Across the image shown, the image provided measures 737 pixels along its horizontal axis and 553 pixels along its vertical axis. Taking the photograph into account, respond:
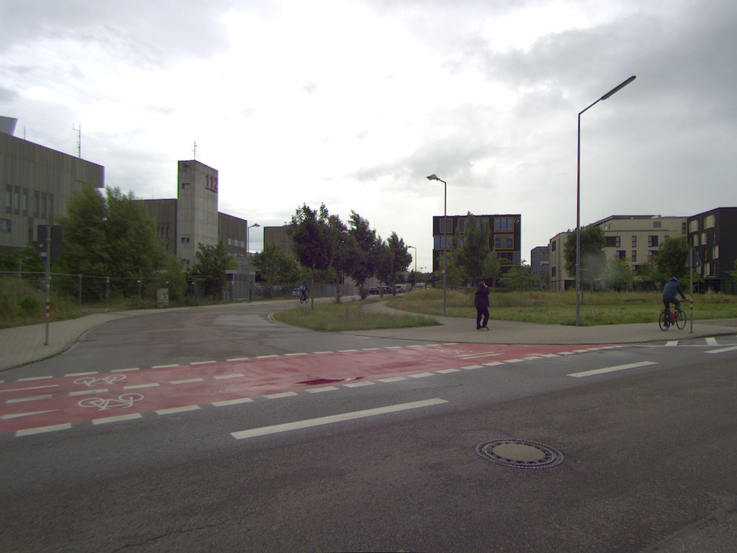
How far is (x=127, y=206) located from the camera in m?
34.1

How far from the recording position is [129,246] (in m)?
32.8

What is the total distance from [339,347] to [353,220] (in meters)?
37.3

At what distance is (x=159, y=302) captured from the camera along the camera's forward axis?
31746mm

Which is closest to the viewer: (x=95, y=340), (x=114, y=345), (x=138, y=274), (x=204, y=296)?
(x=114, y=345)

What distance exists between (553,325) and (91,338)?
15230mm

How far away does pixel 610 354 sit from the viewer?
399 inches

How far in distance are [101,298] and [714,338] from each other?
33.0 metres

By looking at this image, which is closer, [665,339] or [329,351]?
[329,351]

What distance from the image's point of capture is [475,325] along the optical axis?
1682cm

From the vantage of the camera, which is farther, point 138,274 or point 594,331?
point 138,274

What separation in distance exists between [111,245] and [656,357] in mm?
33891

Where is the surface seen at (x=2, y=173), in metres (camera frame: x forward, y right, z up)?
(70.00, -55.28, 15.00)

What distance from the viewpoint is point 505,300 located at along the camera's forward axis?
35.3 m

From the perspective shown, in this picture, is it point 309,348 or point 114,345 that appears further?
point 114,345

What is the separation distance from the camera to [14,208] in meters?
71.8

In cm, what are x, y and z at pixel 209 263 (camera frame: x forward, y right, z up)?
(4057, -1410, 109)

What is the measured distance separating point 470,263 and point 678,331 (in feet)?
63.9

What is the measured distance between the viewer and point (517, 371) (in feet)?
26.4

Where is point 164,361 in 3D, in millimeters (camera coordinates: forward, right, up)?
(9226, -4098, -1637)

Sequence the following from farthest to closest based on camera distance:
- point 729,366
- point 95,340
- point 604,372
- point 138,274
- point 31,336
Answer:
point 138,274, point 31,336, point 95,340, point 729,366, point 604,372

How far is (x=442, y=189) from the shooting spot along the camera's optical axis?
25.0 metres

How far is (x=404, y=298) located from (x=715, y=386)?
1270 inches
